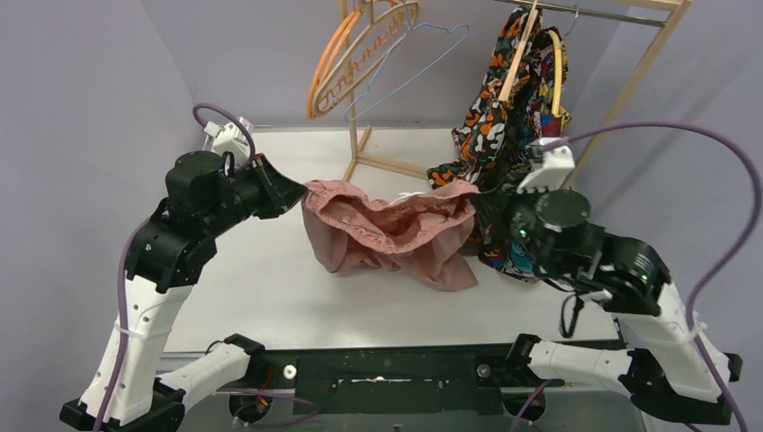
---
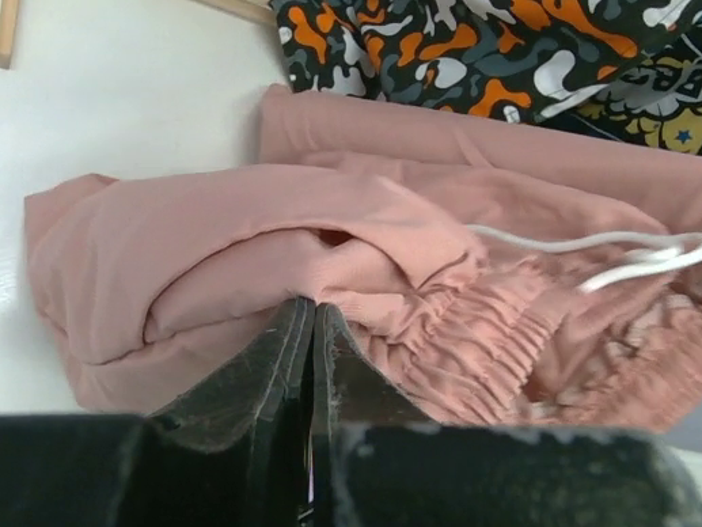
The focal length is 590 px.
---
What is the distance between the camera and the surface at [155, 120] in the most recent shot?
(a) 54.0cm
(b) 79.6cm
(a)
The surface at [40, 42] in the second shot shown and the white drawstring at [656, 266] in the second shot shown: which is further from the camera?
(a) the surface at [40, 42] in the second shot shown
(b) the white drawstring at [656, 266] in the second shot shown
(a)
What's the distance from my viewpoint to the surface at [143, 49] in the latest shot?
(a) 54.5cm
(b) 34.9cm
(a)
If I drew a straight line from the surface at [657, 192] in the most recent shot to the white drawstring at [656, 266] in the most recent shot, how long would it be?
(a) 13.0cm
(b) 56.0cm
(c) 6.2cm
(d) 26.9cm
(c)
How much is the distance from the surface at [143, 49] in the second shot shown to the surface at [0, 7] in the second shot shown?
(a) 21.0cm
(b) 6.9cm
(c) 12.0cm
(c)
